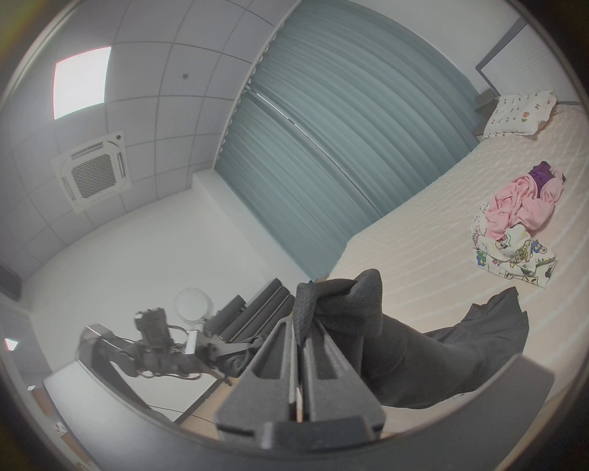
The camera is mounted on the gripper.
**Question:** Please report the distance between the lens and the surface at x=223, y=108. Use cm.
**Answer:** 184.2 centimeters

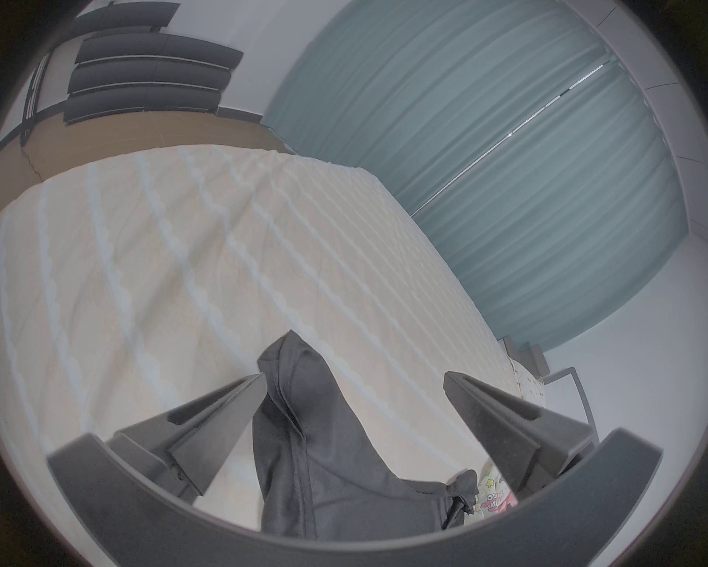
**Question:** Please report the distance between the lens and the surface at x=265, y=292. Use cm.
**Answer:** 21.2 centimeters

